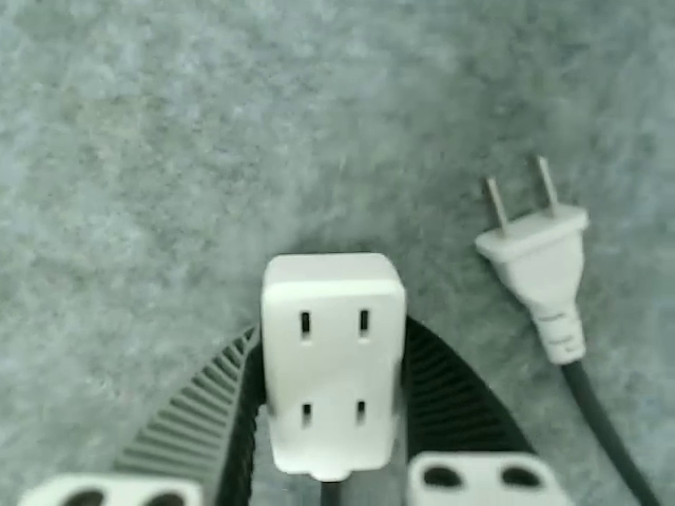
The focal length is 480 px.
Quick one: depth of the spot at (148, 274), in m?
0.105
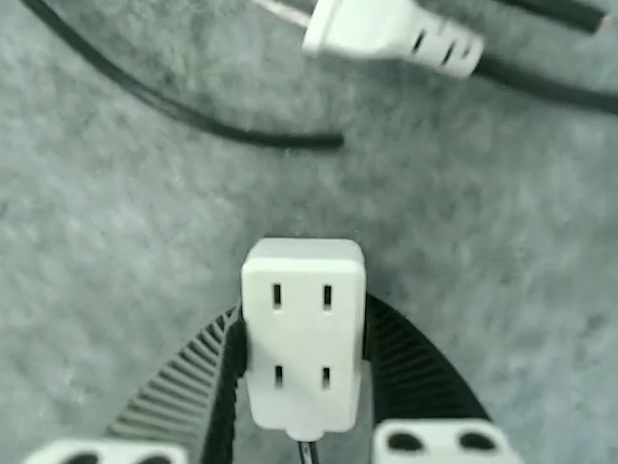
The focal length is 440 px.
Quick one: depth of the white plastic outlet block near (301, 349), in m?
0.102
